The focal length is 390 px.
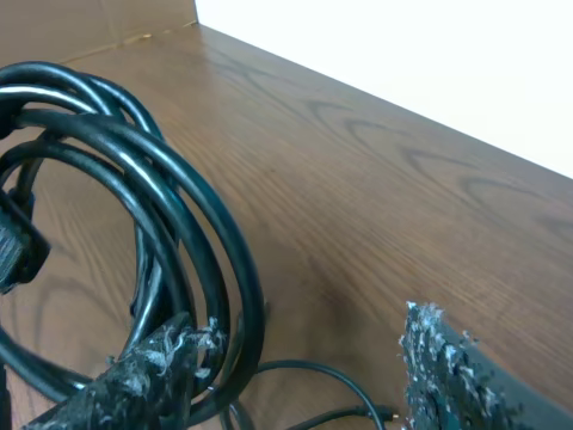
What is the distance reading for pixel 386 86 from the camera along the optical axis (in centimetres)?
64.5

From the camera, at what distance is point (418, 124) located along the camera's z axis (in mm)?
600

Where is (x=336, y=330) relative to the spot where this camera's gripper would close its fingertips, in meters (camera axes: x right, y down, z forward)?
(0.045, 0.073, 0.266)

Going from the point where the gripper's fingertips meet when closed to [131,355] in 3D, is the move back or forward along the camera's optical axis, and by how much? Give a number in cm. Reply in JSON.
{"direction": "back", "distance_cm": 2.2}

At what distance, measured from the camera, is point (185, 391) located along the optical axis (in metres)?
0.09

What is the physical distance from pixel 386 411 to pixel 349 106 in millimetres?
482

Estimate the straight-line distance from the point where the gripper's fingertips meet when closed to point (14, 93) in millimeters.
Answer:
114

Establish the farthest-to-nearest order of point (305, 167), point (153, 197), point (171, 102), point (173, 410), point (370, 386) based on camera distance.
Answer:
1. point (171, 102)
2. point (305, 167)
3. point (370, 386)
4. point (153, 197)
5. point (173, 410)

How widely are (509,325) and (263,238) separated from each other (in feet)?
0.86

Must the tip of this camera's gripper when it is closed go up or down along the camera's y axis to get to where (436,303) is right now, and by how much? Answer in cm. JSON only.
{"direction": "down", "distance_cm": 5.3}

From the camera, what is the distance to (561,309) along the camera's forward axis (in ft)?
1.19

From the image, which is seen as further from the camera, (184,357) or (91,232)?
(91,232)

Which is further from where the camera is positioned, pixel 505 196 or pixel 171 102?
pixel 171 102

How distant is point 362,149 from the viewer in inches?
22.10

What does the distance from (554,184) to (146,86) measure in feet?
2.27

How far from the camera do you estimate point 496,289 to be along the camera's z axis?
38.3 cm

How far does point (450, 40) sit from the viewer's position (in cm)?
52.7

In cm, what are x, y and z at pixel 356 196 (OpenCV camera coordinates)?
(8.9, -2.4, 49.0)

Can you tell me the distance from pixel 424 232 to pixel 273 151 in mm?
245

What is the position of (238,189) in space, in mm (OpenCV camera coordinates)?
(-63, -34, 513)

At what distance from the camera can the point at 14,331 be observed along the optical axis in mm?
379

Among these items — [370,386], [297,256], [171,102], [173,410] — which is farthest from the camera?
[171,102]

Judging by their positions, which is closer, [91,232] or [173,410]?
[173,410]

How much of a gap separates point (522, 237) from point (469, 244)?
0.06 meters

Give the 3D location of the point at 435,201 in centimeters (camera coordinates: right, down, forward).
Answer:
(18.5, -1.7, 47.8)

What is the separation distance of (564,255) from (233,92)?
56.3 centimetres

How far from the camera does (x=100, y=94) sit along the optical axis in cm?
11.8
